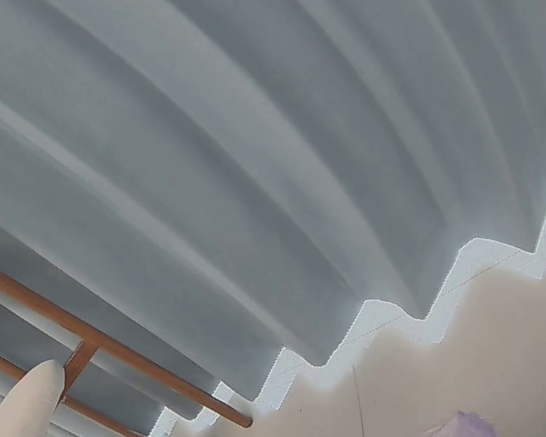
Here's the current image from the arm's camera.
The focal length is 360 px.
[request] What's the depth of pixel column 446, row 224 in this frame? Round it.
[reply] Estimated at 61 cm.
[request] What's the depth of pixel column 474, row 385 in this frame? Round it.
[reply] Estimated at 46 cm.
[request] What's the depth of pixel column 265, row 301 in this frame? Round it.
[reply] Estimated at 59 cm.
